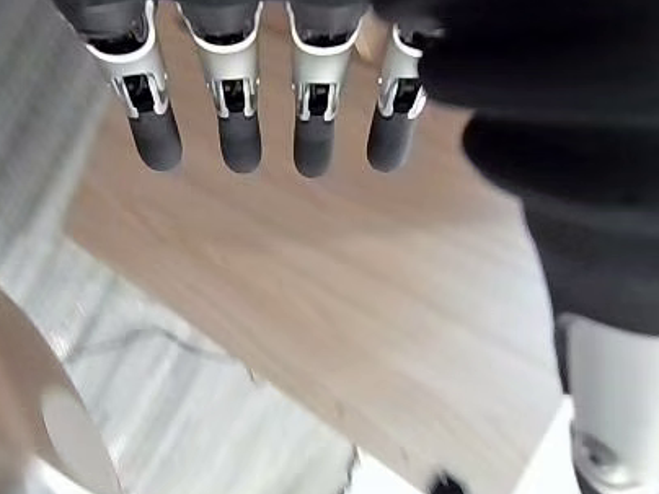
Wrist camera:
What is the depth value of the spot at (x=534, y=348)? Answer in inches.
about 22.4 in

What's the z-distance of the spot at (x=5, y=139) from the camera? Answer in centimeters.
about 76.1 cm

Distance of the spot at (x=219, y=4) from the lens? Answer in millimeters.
about 119 mm

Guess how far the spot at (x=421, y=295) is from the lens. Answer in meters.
about 0.613 m

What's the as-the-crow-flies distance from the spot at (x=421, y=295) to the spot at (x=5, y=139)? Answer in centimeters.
about 68.7 cm

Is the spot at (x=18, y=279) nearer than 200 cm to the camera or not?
yes

